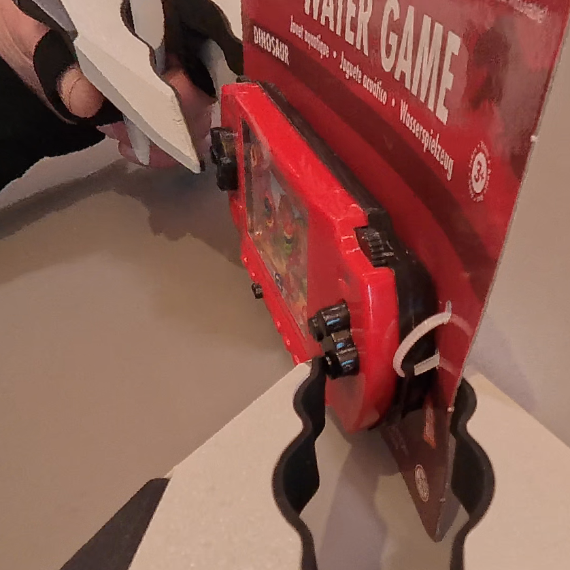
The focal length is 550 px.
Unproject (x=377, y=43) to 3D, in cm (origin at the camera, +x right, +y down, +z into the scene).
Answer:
(2.2, -5.1, 13.6)

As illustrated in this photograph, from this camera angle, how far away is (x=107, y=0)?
272mm

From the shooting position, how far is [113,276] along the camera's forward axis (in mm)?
345

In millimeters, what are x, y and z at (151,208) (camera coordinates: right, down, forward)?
(-78, -40, 380)

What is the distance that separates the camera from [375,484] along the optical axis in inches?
7.07

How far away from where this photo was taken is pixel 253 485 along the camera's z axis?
8.8 cm

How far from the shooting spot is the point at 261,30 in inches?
8.28

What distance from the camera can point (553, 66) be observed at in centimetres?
8.2

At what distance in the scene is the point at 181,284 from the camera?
31.2 cm

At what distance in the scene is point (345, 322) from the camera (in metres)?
0.133

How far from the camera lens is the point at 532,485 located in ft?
0.263

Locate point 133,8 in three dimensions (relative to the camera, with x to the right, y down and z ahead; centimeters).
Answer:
(-6.4, -11.9, 30.7)
